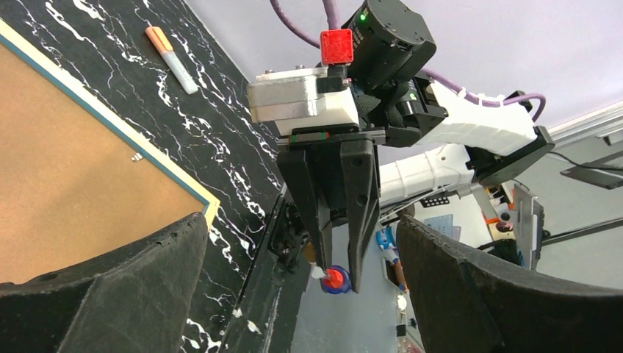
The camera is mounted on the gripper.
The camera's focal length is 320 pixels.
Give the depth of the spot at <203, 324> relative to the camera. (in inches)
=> 15.2 inches
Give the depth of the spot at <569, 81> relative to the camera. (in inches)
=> 25.8 inches
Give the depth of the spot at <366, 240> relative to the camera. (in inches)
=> 10.7 inches
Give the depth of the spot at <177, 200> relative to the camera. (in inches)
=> 16.4 inches
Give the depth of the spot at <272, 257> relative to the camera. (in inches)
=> 21.3 inches
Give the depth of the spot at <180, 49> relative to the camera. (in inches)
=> 22.0 inches
